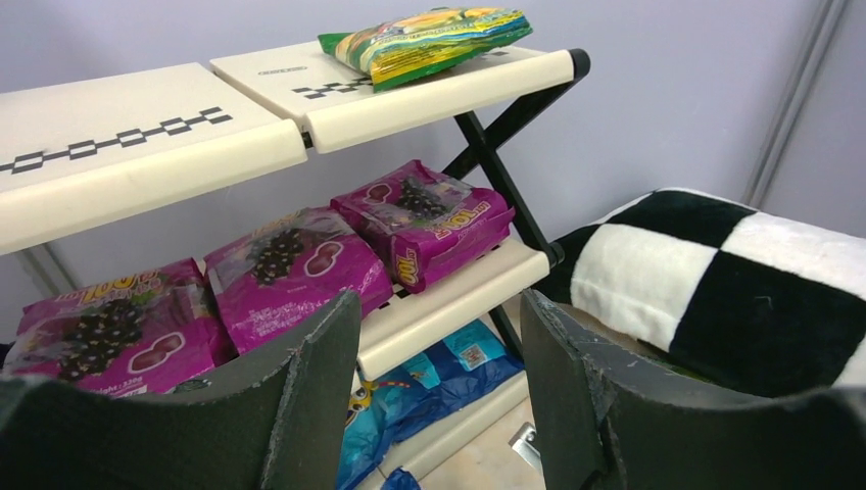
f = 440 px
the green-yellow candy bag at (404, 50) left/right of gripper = Left
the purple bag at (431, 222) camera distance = 44cm
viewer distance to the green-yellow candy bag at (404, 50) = 29cm
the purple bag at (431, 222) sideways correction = Left 1cm
